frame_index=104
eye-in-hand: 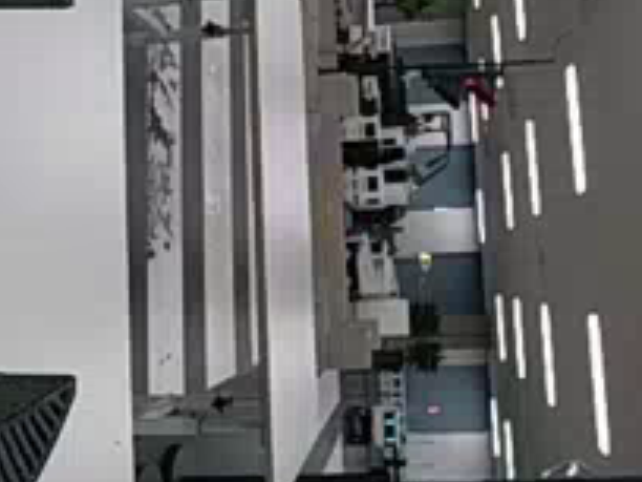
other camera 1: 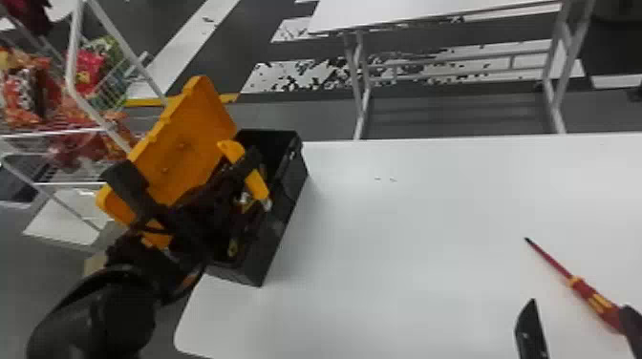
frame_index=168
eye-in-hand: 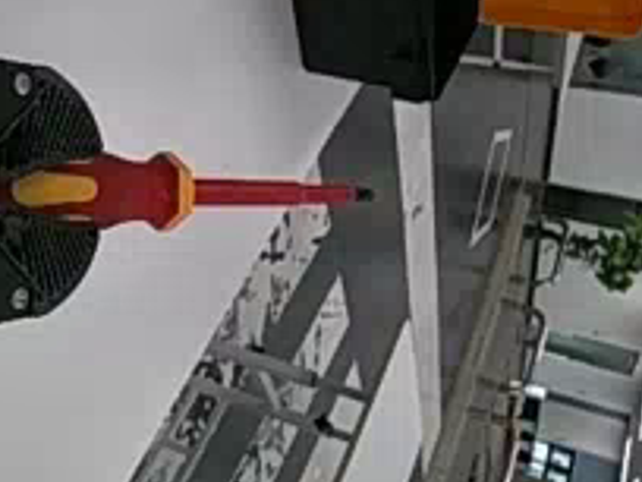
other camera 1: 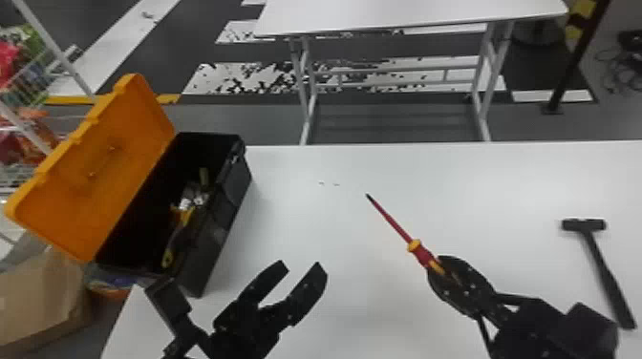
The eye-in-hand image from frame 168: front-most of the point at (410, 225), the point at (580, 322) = The point at (410, 225)
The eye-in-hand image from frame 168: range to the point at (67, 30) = 0.41 meters
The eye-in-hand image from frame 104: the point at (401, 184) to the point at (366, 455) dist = 4.36 meters
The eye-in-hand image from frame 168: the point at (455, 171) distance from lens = 5.27 meters
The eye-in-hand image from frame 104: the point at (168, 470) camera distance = 2.81 meters
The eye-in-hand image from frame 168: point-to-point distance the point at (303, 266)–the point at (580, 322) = 10.42 meters
